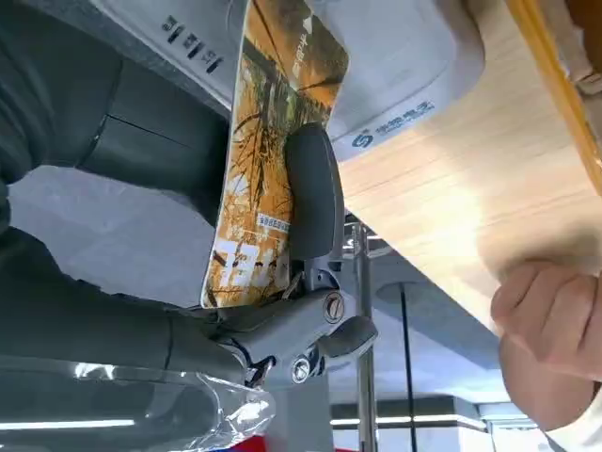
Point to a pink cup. Can't see any pink cup
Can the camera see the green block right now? No
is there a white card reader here Yes
